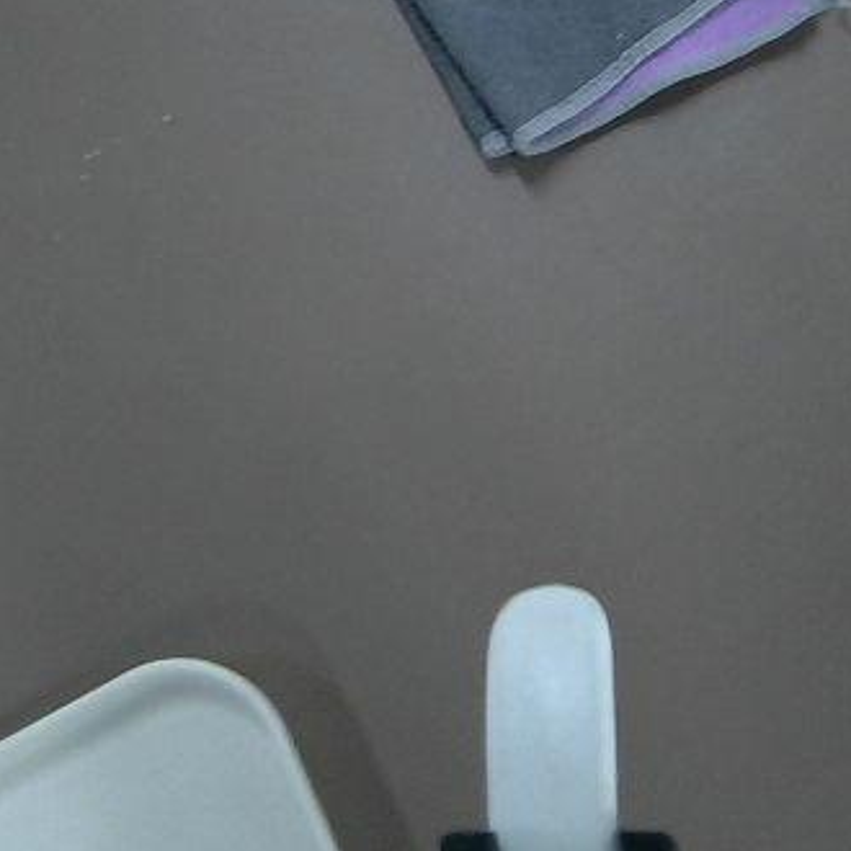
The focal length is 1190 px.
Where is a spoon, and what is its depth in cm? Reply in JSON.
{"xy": [553, 697], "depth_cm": 15.6}
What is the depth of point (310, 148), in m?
0.388
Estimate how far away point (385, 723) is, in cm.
33.3
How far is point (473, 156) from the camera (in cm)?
37.8
